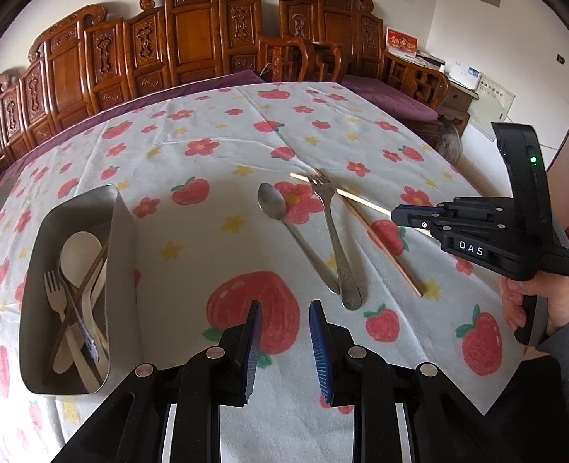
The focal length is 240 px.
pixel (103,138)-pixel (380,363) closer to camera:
pixel (380,363)
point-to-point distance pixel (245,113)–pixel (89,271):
0.391 m
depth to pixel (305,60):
0.626 m
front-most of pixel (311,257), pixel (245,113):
pixel (311,257)
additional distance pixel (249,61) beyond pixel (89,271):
0.824 m
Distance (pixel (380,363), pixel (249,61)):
1.335 m
